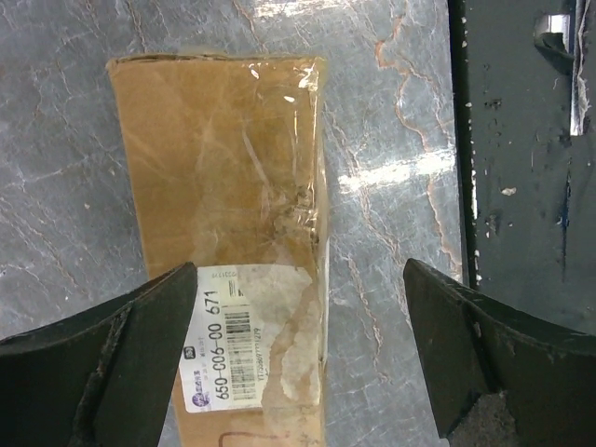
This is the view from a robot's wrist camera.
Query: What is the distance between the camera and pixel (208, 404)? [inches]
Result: roughly 6.7 in
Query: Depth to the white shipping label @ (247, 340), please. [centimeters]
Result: roughly 16.1 cm
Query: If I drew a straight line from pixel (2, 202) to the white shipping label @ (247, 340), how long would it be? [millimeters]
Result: roughly 163 mm
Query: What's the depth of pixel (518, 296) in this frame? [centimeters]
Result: roughly 25.5 cm
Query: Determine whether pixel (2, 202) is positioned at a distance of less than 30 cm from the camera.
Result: yes
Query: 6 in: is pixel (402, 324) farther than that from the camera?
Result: yes
